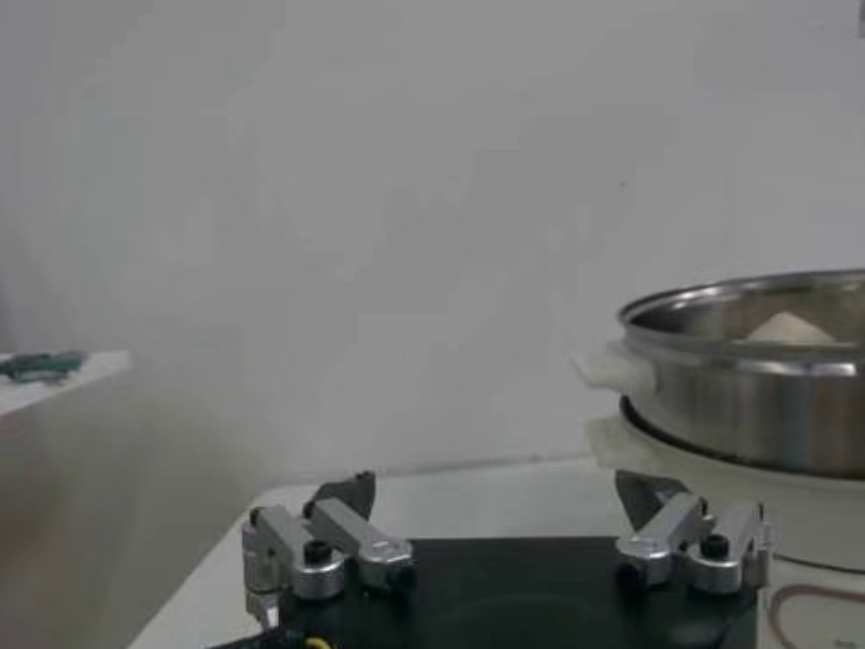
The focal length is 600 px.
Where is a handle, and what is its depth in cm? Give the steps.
Pixel: (612, 369)
Endpoints: (576, 368), (652, 368)
Apparent size = 652 - 576 = 76 px
Real size: about 5.3 cm
Distance = focal length * real size / apparent size = 600 * 5.3 / 76 = 41.8 cm
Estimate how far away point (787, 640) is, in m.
0.344
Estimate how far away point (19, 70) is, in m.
0.706
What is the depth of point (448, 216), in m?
0.712
